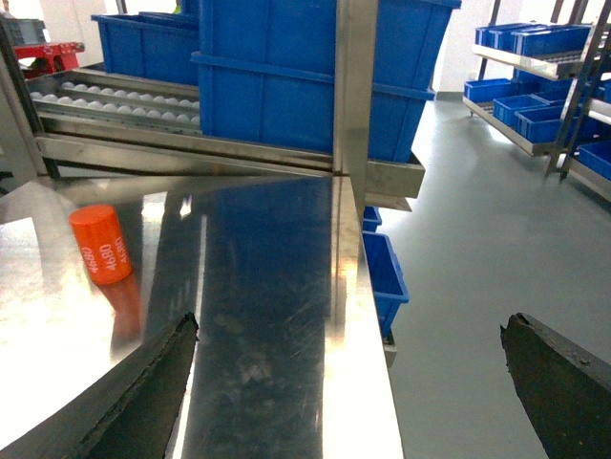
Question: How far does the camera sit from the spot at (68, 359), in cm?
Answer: about 35.4 centimetres

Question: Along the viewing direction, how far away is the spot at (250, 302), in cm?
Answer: about 42.7 centimetres

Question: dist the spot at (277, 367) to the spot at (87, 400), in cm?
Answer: about 29.1 centimetres

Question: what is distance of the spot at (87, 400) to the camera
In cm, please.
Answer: about 7.1 centimetres

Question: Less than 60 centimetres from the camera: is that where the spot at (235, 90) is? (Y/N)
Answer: N

